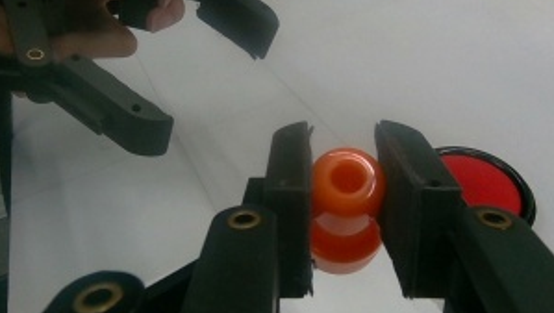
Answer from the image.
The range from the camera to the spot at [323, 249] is 9.4 cm.
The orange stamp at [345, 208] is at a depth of 8.9 cm.
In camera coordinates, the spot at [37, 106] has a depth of 33.7 cm.
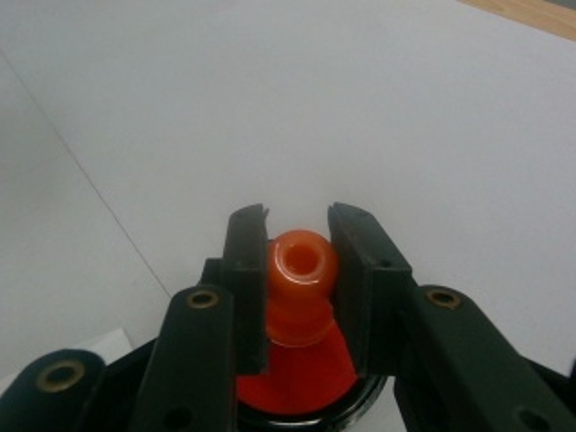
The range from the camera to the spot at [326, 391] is 11.4 cm.
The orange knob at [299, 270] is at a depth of 9.3 cm.
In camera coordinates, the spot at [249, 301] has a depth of 7.5 cm.
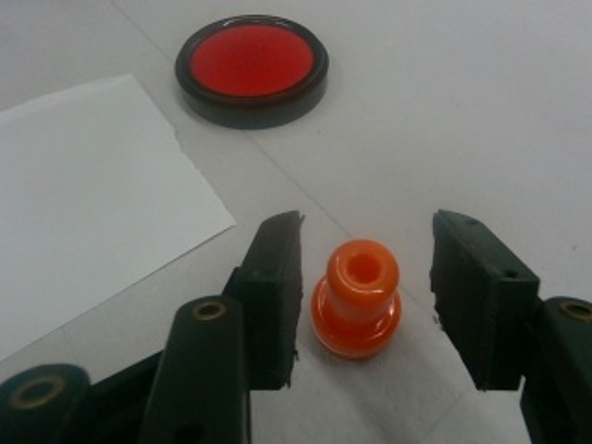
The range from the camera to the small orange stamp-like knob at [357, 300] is 9.4 cm.
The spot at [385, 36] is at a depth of 21.4 cm.
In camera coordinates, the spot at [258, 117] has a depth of 17.0 cm.
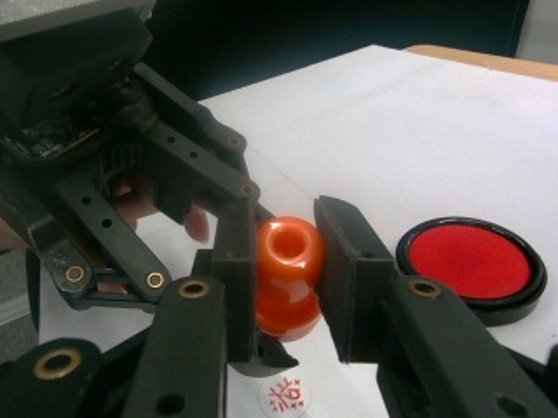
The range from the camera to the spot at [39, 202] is 10.8 cm.
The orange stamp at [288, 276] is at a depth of 8.7 cm.
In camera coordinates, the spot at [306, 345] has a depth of 18.8 cm.
